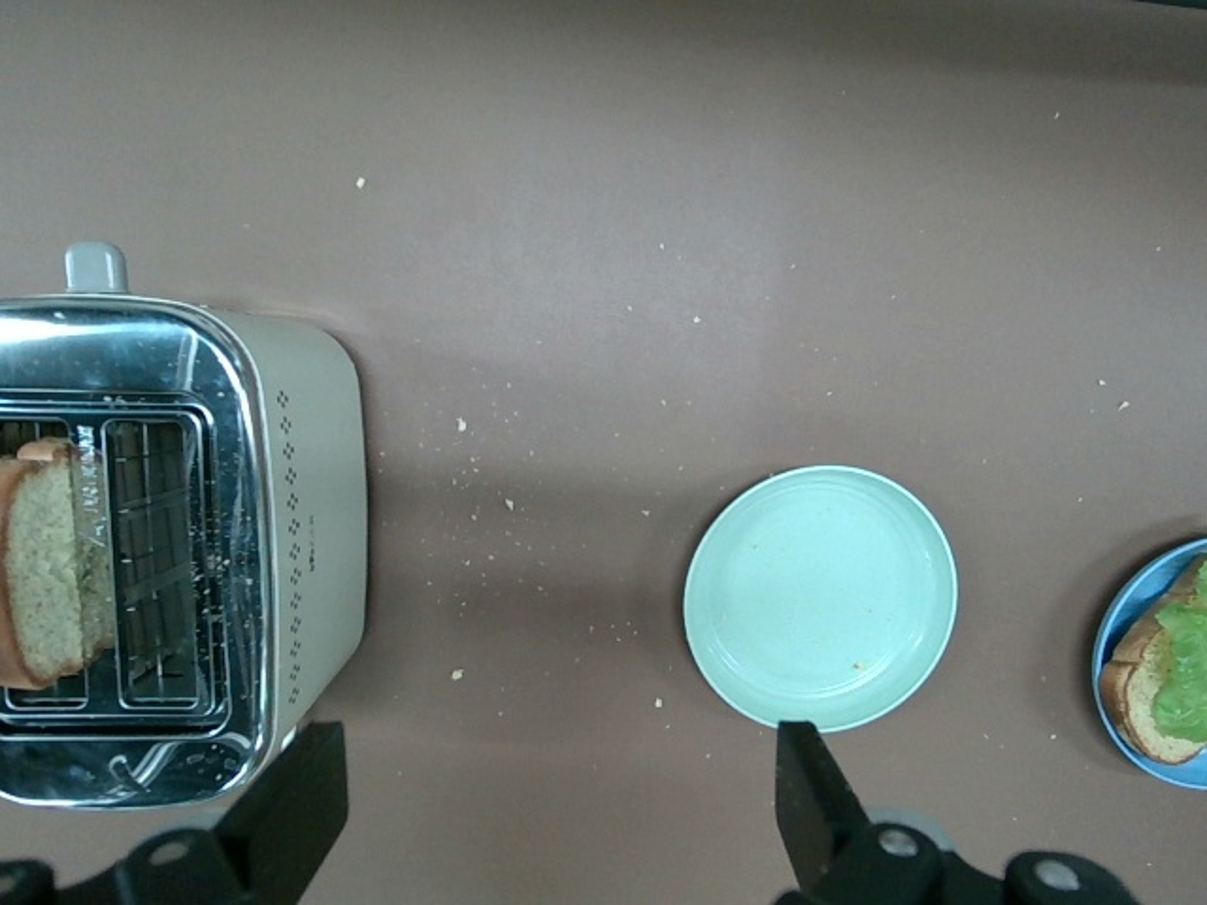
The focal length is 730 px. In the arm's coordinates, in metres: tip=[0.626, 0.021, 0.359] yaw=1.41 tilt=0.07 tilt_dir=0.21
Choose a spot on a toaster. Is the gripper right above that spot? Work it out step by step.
Toaster: pixel (212, 423)
Where the gripper would land: (583, 471)
Error right in the image ≈ -0.165 m
Error up in the image ≈ 0.058 m
Image right, in the arm's axes = (cos(yaw), sin(yaw)) = (cos(1.41), sin(1.41)) = (0.160, 0.987)
Image up, in the arm's axes = (-sin(yaw), cos(yaw)) = (-0.987, 0.160)
Move = error right × image right + error up × image up = -0.165 × (0.160, 0.987) + 0.058 × (-0.987, 0.160) = (-0.084, -0.154) m
Goal = tip + move = (0.626, 0.021) + (-0.084, -0.154) = (0.542, -0.133) m
Length of the move = √((-0.084)² + (-0.154)²) = 0.175 m
Lined up (within 0.02 m)? 0.175 ≥ 0.02, so no
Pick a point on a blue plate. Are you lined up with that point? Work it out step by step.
Blue plate: pixel (819, 594)
Where the gripper would land: (583, 471)
Error right in the image ≈ 0.172 m
Error up in the image ≈ -0.097 m
Image right, in the arm's axes = (cos(yaw), sin(yaw)) = (cos(1.41), sin(1.41)) = (0.160, 0.987)
Image up, in the arm's axes = (-sin(yaw), cos(yaw)) = (-0.987, 0.160)
Move = error right × image right + error up × image up = 0.172 × (0.160, 0.987) + (-0.097) × (-0.987, 0.160) = (0.123, 0.154) m
Goal = tip + move = (0.626, 0.021) + (0.123, 0.154) = (0.749, 0.175) m
Length of the move = √(0.123² + 0.154²) = 0.197 m
Lined up (within 0.02 m)? 0.197 ≥ 0.02, so no
